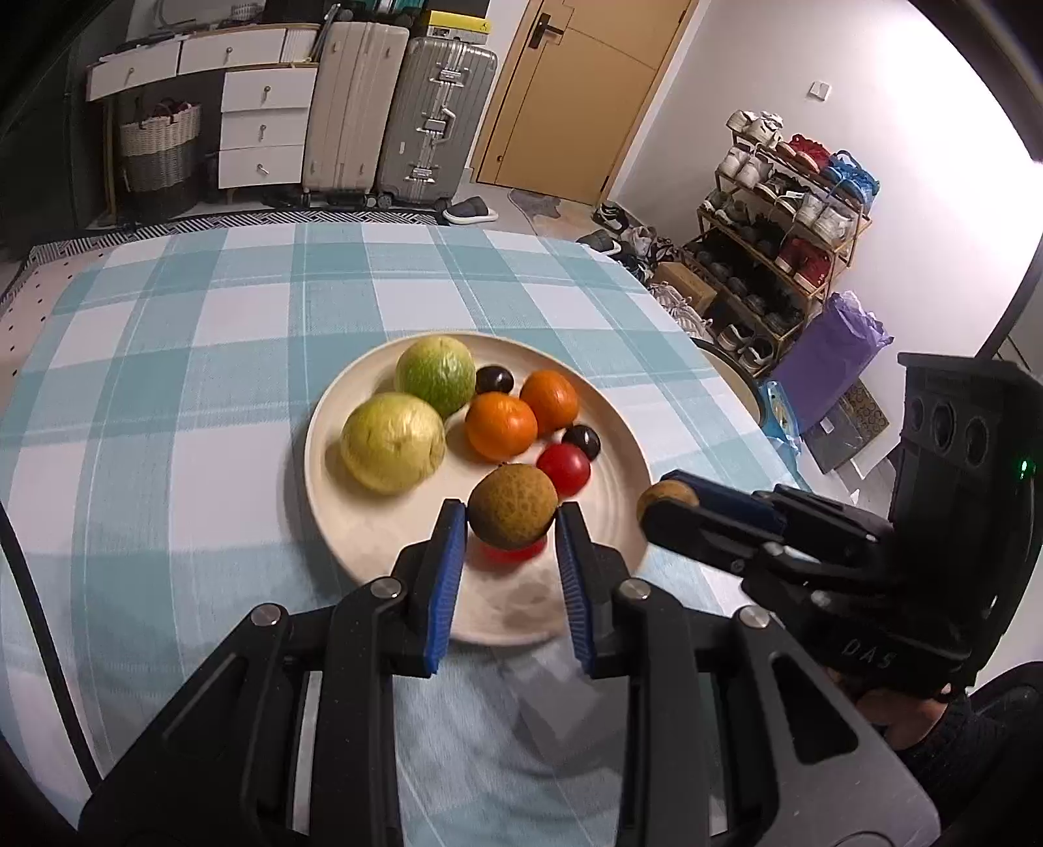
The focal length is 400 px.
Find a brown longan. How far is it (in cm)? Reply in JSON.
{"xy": [512, 503], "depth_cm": 12.2}
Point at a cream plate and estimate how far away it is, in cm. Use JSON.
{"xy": [366, 521], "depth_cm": 21.6}
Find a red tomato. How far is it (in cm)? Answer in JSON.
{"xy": [563, 468], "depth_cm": 25.0}
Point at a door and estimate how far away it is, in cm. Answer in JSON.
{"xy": [587, 98], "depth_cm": 191.8}
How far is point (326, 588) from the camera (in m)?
0.18
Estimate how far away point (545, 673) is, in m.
0.19
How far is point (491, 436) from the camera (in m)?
0.25
